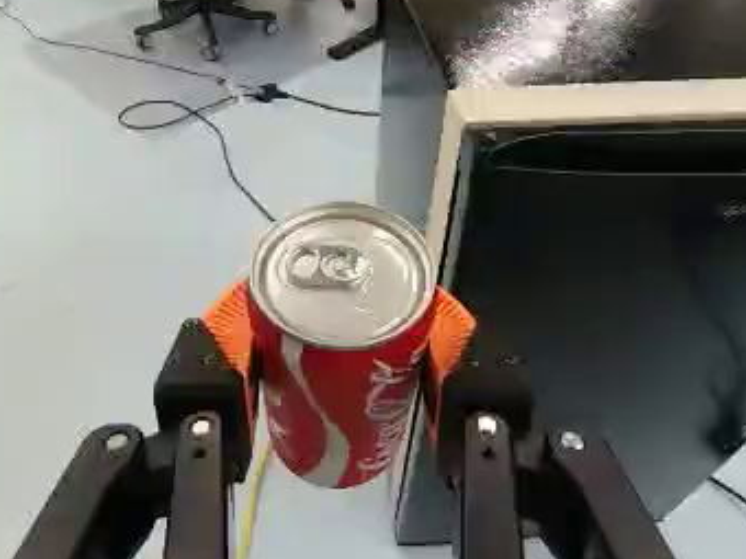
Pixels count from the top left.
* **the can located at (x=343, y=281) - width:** 5.1 centimetres
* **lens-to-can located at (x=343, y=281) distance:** 15.8 centimetres
